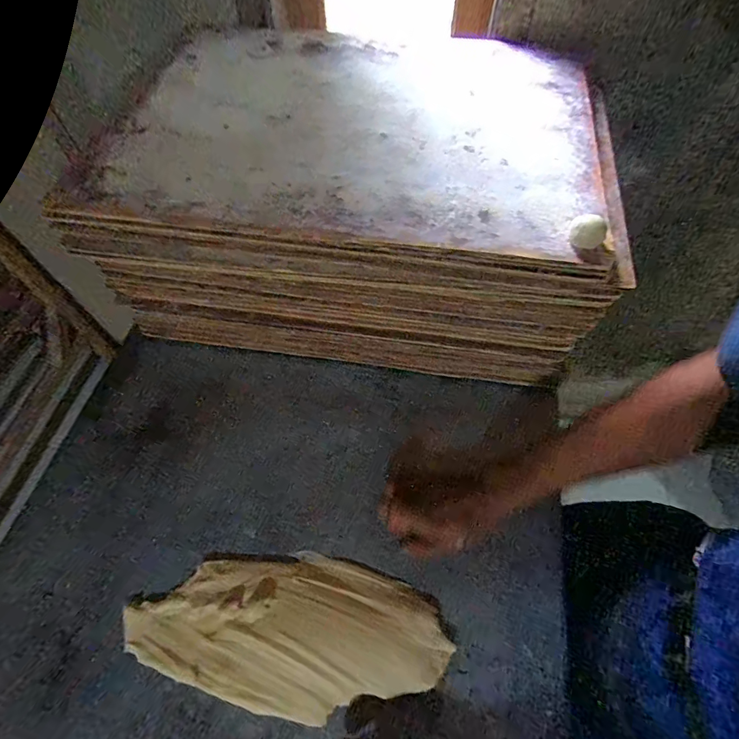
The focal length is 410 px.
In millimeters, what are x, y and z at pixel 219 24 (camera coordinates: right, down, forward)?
(-233, -539, 632)

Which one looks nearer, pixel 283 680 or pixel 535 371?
pixel 283 680

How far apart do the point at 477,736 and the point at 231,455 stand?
39.4 cm

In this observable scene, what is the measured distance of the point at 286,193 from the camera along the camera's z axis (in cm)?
43.6

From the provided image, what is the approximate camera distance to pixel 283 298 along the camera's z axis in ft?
1.635

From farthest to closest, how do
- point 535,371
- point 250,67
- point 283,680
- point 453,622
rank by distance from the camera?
1. point 250,67
2. point 535,371
3. point 453,622
4. point 283,680

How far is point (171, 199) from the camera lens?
445 mm

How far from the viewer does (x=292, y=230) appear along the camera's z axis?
41.0 cm

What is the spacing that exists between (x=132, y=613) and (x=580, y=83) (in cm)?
82.7

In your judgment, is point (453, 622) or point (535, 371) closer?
point (453, 622)

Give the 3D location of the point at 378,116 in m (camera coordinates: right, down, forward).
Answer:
(0.012, -0.322, 0.516)

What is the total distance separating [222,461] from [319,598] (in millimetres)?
216

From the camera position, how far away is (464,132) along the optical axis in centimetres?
48.2

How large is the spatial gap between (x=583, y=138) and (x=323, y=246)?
332 mm

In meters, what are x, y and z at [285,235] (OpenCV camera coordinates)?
(-0.086, -0.138, 0.416)

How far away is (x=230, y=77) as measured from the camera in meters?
0.586

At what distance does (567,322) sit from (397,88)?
38.3 centimetres

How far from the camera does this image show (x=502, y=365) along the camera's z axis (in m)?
0.527

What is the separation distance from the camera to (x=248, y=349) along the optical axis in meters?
0.579

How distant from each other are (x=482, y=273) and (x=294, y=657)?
16.32 inches

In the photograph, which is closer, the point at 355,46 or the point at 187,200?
the point at 187,200

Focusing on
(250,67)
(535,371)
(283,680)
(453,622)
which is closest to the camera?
(283,680)

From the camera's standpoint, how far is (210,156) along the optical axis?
1.563 ft
